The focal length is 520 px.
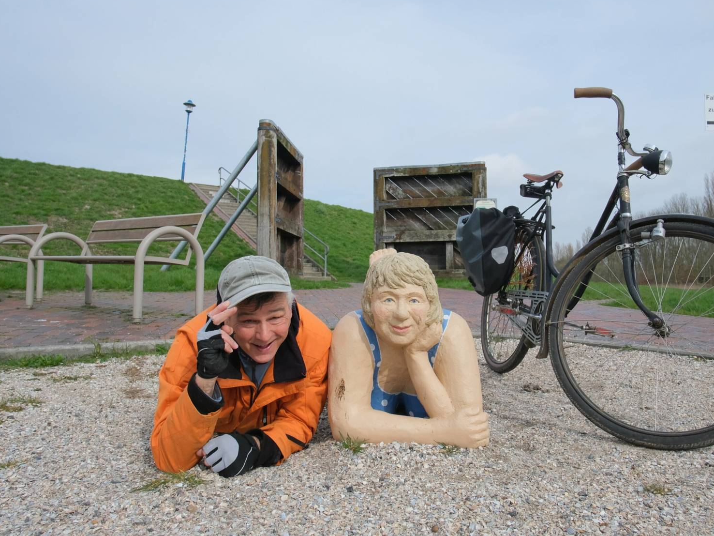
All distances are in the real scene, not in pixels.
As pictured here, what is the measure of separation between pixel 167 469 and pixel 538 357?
171cm

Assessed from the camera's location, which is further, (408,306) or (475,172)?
(475,172)

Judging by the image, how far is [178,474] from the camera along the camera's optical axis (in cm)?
195

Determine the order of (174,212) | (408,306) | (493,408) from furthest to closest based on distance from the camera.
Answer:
1. (174,212)
2. (493,408)
3. (408,306)

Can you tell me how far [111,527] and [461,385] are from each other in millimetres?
1259

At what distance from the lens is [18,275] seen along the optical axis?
9.37 metres

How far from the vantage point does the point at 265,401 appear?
2113 mm

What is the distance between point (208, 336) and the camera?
5.73ft

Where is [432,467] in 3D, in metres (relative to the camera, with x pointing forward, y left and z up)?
(1.90, -0.28, -0.73)

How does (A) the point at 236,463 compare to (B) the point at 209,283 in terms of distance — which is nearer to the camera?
(A) the point at 236,463

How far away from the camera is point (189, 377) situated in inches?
81.2

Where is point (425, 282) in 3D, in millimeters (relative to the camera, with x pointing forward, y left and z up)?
(2056, -278, -56)

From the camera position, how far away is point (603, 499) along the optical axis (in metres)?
1.60

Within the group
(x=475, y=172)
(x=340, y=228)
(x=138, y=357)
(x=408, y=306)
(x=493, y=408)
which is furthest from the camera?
(x=340, y=228)

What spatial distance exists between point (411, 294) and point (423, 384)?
376 mm

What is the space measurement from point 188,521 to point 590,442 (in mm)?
1595

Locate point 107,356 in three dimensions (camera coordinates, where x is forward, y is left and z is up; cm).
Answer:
(399, 183, -65)

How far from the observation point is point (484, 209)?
9.84 feet

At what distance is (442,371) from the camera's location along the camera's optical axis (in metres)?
2.10

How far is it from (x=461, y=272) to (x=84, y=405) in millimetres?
7548

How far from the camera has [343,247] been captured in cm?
1852

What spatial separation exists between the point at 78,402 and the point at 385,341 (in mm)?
1891

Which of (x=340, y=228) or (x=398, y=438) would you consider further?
(x=340, y=228)
